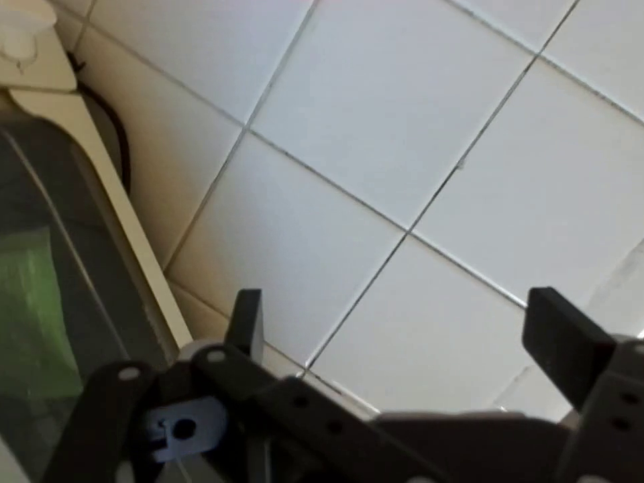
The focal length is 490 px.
Q: Point (x=288, y=159) is how far from point (x=294, y=146)? Give it in centimetres.
A: Approximately 0.8 cm.
Q: How far would I have to move to get from point (x=465, y=284) to point (x=123, y=246) in a straight line? Give it in centimetres.
A: Approximately 19.4 cm.
Q: Tell me how far into the scene point (x=288, y=159) sits, measured from the camera. Give it in centimetres.
A: Approximately 28.5 cm.
Q: Find the depth of point (x=109, y=281). Give it in centimetres.
A: Approximately 25.2 cm.
Q: I'd like the distance from the camera to point (x=465, y=284). Give it in centimetres.
A: Approximately 28.6 cm.
Q: Which is nearest the camera out of point (x=123, y=246) and point (x=377, y=388)?
A: Point (x=123, y=246).
Q: Depth to point (x=294, y=146), please. Give it in centimetres.
A: Approximately 28.2 cm.
